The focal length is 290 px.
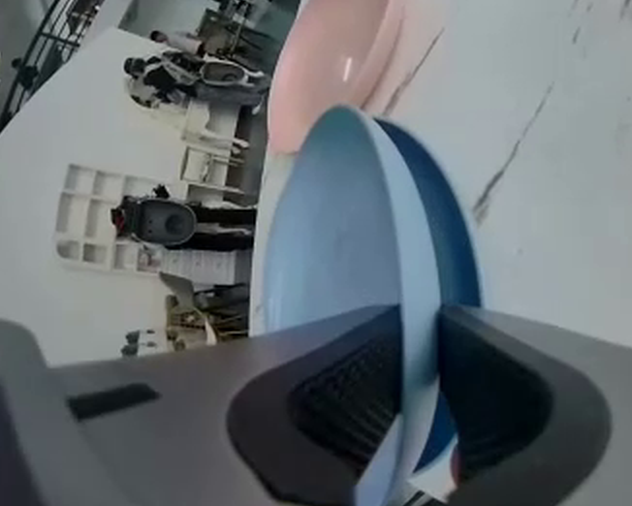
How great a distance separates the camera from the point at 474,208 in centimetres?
14.8

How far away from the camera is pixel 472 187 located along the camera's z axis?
0.15 meters

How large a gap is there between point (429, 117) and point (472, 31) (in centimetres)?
6.9

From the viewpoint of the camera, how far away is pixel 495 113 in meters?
0.13

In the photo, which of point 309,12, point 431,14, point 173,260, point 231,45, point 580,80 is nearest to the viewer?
point 580,80

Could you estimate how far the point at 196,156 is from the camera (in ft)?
11.45

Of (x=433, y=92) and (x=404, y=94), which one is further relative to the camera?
(x=404, y=94)

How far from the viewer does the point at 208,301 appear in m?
2.79

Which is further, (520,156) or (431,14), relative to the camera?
(431,14)

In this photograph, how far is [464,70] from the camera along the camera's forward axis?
148 mm

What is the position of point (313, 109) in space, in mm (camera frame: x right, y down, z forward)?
(-12, -170, 338)

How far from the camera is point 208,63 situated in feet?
10.69

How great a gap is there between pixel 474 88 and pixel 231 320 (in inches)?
112.62

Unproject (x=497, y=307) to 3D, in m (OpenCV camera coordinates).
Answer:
(0.091, 0.034, 0.138)

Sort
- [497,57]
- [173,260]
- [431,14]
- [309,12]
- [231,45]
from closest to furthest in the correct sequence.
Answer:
[497,57] < [431,14] < [309,12] < [173,260] < [231,45]

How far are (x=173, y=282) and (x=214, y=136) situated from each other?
182.3cm

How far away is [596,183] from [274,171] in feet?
1.32

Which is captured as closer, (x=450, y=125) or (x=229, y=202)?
(x=450, y=125)

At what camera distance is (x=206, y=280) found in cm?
339.3

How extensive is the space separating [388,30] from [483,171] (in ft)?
0.47

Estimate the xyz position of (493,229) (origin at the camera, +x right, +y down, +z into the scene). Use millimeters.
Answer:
(92, -9, 138)

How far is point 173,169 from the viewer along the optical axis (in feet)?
11.21

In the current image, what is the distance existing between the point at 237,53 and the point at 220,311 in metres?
3.59
